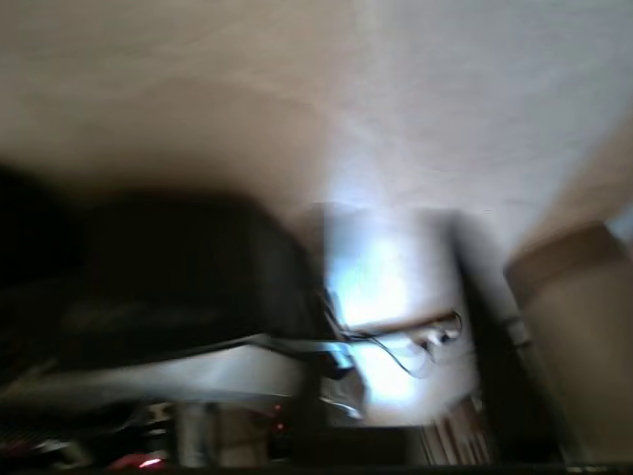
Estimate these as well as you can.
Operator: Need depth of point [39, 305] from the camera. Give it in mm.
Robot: 346mm
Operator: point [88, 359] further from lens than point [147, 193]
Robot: No
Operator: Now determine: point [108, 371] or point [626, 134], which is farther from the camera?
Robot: Point [626, 134]
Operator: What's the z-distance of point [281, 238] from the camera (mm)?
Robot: 637mm
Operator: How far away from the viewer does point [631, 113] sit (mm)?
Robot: 594mm
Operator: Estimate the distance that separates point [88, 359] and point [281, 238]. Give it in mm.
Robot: 343mm
